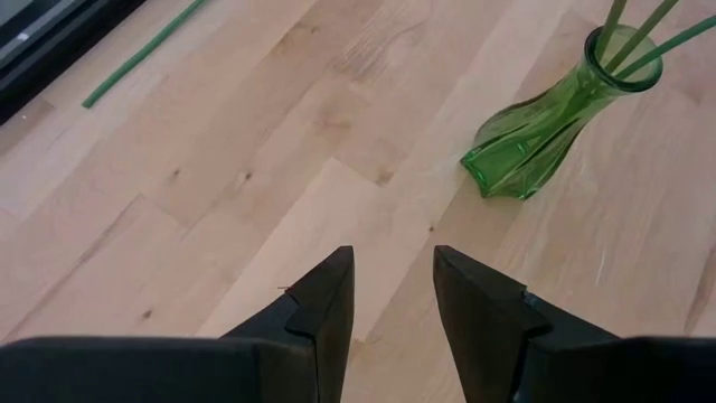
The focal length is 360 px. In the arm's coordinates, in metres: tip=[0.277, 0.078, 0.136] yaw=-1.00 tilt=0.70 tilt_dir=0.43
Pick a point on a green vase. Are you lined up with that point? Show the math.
Green vase: pixel (526, 138)
Where the gripper would land if it went straight down: (353, 305)
Offset right in the picture ≈ 0.103 m
Offset up in the picture ≈ 0.096 m
Picture right, in the arm's axes = (cos(yaw), sin(yaw)) = (cos(-1.00), sin(-1.00)) = (0.540, -0.841)
Picture up, in the arm's axes = (-sin(yaw), cos(yaw)) = (0.841, 0.540)
Move = offset right × picture right + offset up × picture up = 0.103 × (0.540, -0.841) + 0.096 × (0.841, 0.540) = (0.136, -0.035) m
New position = tip + move = (0.277, 0.078) + (0.136, -0.035) = (0.413, 0.043) m
Length of the move = √(0.136² + (-0.035)²) = 0.140 m
Lined up (within 0.02 m)? 0.140 ≥ 0.02, so no
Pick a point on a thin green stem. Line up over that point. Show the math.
Thin green stem: pixel (602, 40)
Where the gripper would land if it went straight down: (353, 305)
Offset right in the picture ≈ 0.102 m
Offset up in the picture ≈ 0.105 m
Picture right, in the arm's axes = (cos(yaw), sin(yaw)) = (cos(-1.00), sin(-1.00)) = (0.540, -0.841)
Picture up, in the arm's axes = (-sin(yaw), cos(yaw)) = (0.841, 0.540)
Move = offset right × picture right + offset up × picture up = 0.102 × (0.540, -0.841) + 0.105 × (0.841, 0.540) = (0.143, -0.029) m
New position = tip + move = (0.277, 0.078) + (0.143, -0.029) = (0.420, 0.049) m
Length of the move = √(0.143² + (-0.029)²) = 0.146 m
Lined up before the move (within 0.02 m)? 0.146 ≥ 0.02, so no
